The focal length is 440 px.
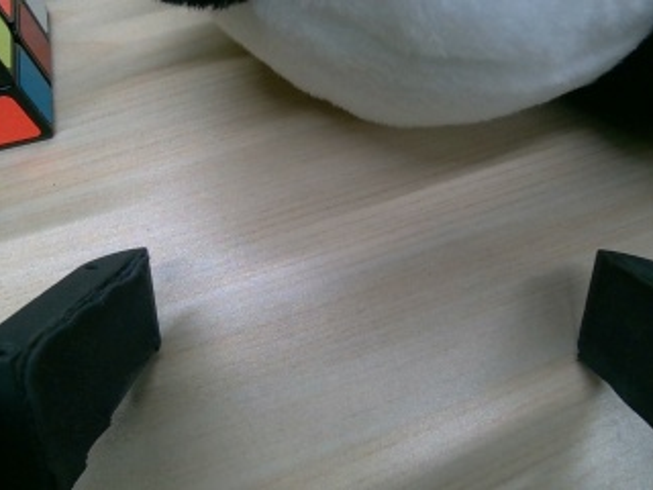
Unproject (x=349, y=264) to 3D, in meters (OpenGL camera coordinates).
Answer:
(0.006, -0.005, -0.106)

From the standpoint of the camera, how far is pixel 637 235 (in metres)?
0.108

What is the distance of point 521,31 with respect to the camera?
64 mm

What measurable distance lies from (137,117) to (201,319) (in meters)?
0.064

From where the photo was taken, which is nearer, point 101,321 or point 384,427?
point 101,321

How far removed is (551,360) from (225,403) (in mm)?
71

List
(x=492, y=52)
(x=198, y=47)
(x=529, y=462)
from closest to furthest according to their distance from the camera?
(x=492, y=52) → (x=529, y=462) → (x=198, y=47)

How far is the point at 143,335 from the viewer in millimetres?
79

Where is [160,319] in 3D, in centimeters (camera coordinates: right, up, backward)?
(-3.7, -1.7, -10.0)

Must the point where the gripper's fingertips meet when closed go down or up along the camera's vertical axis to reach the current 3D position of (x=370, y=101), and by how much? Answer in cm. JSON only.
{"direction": "up", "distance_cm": 3.6}

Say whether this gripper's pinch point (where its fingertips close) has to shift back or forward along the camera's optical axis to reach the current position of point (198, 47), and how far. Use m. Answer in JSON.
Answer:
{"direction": "forward", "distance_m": 0.025}

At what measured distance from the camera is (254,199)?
114 millimetres

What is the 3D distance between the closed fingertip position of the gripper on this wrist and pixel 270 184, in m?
0.034

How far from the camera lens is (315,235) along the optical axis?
0.359 ft

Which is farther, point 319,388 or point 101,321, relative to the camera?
point 319,388

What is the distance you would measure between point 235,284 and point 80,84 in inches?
3.24

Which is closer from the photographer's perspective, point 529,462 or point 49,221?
point 529,462

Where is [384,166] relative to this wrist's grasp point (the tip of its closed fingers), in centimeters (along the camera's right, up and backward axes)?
(0.5, 2.8, -0.5)

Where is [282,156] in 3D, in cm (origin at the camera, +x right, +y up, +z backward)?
(-1.2, 2.4, -12.0)

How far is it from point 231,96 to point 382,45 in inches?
2.79

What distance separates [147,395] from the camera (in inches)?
3.68

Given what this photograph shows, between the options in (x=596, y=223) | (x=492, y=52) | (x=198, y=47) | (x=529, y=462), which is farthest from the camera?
(x=198, y=47)

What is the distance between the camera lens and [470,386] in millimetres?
93

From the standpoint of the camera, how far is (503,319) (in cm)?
10.0

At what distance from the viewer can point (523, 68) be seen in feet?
0.229

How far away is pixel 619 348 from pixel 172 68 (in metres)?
0.134

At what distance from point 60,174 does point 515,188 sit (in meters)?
0.120
